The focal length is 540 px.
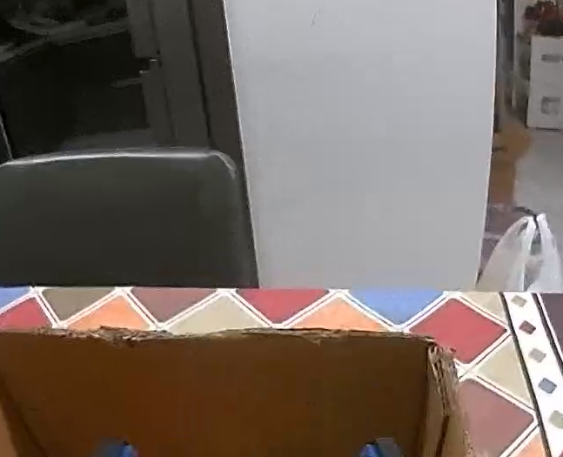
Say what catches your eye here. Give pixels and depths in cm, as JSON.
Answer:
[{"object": "cardboard box", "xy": [206, 394], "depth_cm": 24.4}]

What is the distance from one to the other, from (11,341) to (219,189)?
0.35m

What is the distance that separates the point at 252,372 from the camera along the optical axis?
0.23 metres

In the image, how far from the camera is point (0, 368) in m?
0.25

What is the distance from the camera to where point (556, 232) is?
1.99 m

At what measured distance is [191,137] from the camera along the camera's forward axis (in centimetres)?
145.4

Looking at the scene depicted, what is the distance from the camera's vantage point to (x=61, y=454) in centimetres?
28.1

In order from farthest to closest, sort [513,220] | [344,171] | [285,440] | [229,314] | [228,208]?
[513,220] → [344,171] → [228,208] → [229,314] → [285,440]

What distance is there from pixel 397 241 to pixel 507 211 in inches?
16.86

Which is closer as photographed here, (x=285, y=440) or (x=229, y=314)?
(x=285, y=440)

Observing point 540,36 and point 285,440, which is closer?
point 285,440

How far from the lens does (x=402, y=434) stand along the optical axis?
0.795 feet

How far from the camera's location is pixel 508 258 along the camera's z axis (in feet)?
4.49

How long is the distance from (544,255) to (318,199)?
64.3 cm

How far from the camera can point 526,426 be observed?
0.34 m

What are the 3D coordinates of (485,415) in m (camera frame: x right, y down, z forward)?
(0.152, 0.132, 0.357)

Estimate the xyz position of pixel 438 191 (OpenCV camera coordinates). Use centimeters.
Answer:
(38.1, -9.5, 127.1)

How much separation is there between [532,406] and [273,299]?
254mm
